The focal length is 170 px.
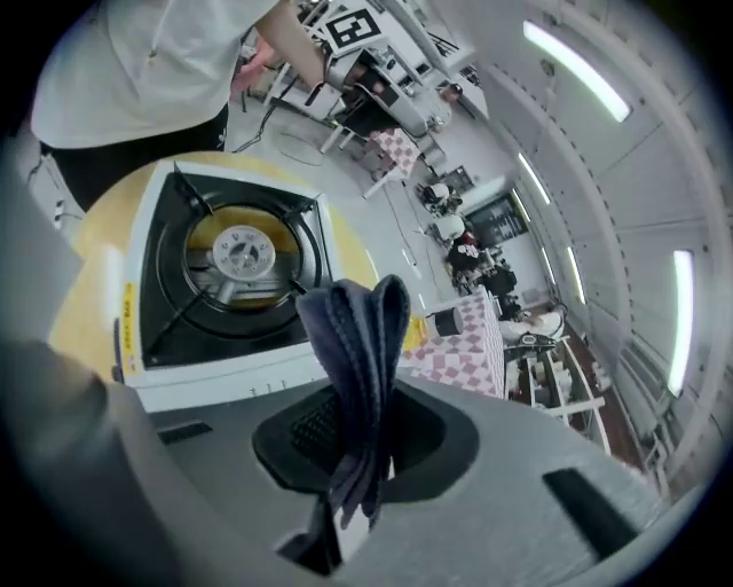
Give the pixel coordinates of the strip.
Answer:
[127,314]

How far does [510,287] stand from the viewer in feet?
10.133

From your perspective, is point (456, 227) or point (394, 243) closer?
point (394, 243)

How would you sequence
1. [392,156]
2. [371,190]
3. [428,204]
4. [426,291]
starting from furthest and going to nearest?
[428,204] → [426,291] → [371,190] → [392,156]

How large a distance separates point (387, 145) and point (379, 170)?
915 millimetres

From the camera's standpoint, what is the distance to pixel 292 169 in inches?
51.35

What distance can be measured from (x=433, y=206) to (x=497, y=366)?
149.41 inches

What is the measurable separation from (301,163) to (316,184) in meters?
0.275

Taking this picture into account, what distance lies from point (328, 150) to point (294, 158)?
2.080ft

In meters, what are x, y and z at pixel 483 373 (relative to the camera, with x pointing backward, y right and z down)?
(-0.762, 0.614, 0.452)

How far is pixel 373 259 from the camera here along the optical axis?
5.537 feet

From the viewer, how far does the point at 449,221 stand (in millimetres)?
3038

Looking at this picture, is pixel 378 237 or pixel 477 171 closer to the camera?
pixel 378 237

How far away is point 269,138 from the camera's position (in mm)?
1197

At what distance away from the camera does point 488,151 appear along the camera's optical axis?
12.391 feet

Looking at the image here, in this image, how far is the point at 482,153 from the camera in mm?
3877

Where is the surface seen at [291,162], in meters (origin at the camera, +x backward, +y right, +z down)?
(-1.315, -0.710, -1.166)

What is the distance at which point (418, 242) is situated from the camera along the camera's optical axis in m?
2.623
